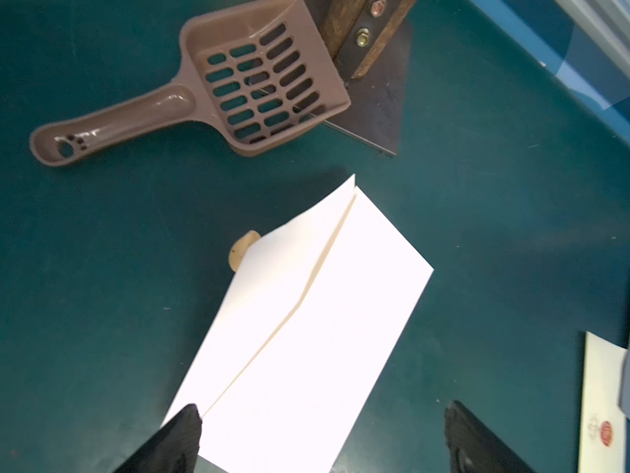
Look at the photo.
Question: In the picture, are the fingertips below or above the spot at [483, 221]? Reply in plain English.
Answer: The fingertips appear below the spot at [483, 221] in the picture.

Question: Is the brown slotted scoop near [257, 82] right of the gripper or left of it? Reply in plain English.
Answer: Relative to the gripper, the brown slotted scoop near [257, 82] is on the left.

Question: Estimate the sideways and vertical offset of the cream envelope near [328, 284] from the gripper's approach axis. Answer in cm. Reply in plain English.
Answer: The sideways and vertical offset from the gripper's axis to the cream envelope near [328, 284] is 0.5 cm to the right and 3.2 cm down.

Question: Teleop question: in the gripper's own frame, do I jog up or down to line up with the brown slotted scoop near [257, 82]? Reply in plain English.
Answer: In the gripper's frame, pointing straight at the brown slotted scoop near [257, 82] requires the gripper to move up.

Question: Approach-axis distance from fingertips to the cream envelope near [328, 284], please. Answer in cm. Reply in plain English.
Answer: The cream envelope near [328, 284] lies ahead of the gripper tips, along the gripper axis, by 11.9 cm.

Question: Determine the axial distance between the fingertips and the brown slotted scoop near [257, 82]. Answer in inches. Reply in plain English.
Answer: The brown slotted scoop near [257, 82] lies ahead of the gripper tips, along the gripper axis, by 7.1 in.

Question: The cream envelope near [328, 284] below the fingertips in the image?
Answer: No.

